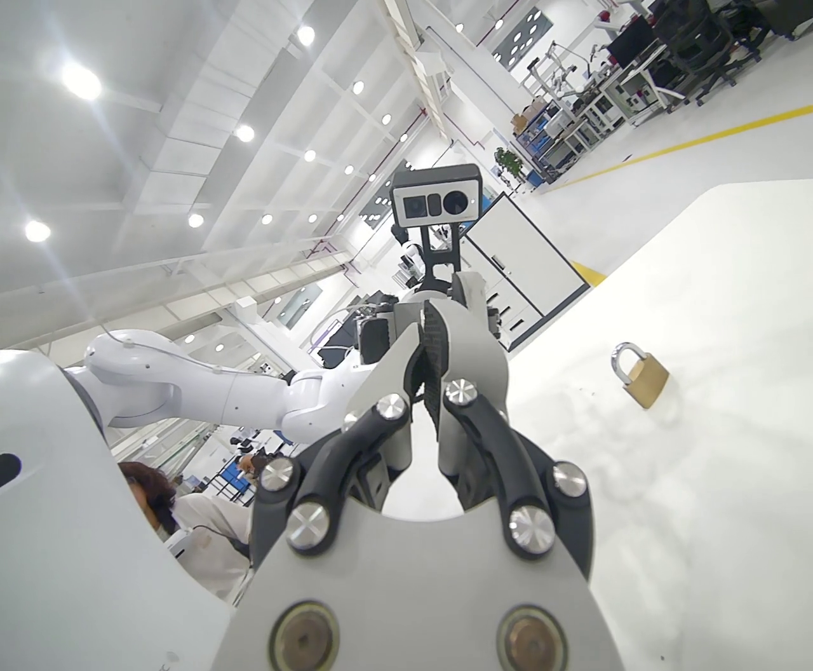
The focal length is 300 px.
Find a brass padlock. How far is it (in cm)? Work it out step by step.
Location: (645, 383)
Edge pixels: (624, 385), (653, 356)
Apparent span = sqrt((653 - 624)^2 + (385 - 356)^2) = 41 px
True span ≈ 4.1 cm
Depth = focal length * true span / apparent span = 300 * 4.1 / 41 = 30.0 cm
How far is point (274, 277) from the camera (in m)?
5.676
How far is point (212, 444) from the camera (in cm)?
471.4
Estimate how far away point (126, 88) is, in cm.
224.1
